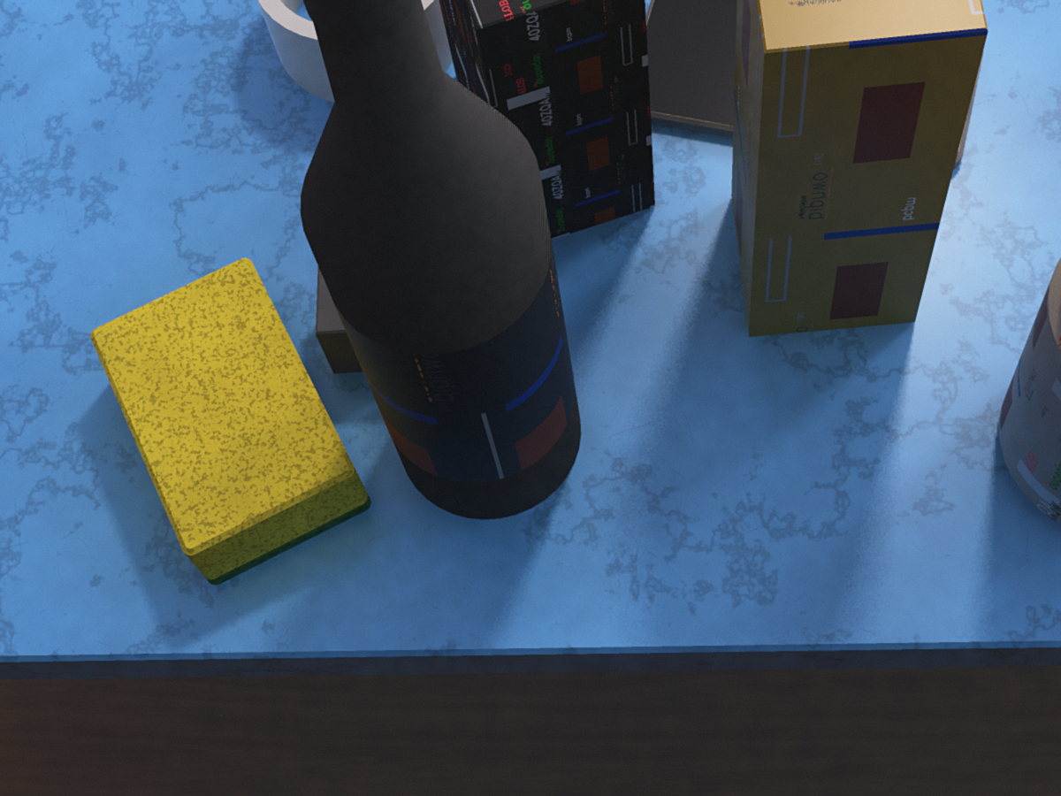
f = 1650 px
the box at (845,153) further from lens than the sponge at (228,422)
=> No
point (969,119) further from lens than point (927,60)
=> Yes
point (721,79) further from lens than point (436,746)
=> No
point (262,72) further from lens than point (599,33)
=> Yes
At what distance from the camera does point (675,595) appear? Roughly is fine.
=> Roughly 646 millimeters
